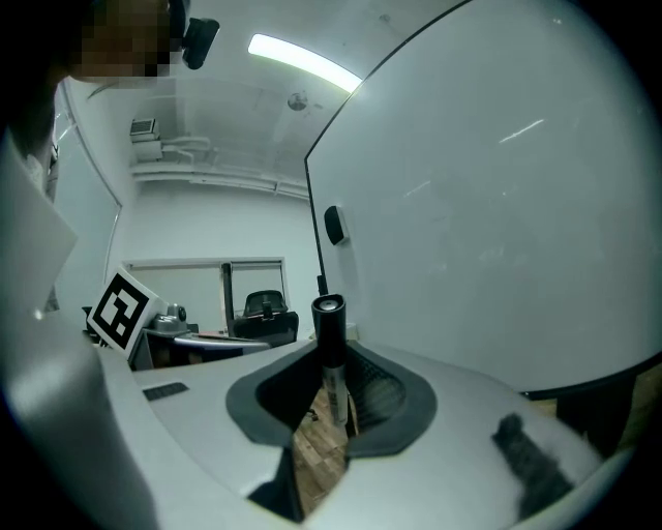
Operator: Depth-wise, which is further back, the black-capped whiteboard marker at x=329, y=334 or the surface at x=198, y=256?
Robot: surface at x=198, y=256
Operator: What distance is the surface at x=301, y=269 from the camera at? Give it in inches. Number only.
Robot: 92.8
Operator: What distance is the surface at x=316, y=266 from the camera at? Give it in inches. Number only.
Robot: 98.3
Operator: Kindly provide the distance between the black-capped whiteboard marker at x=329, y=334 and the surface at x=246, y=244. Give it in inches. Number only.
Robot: 89.7
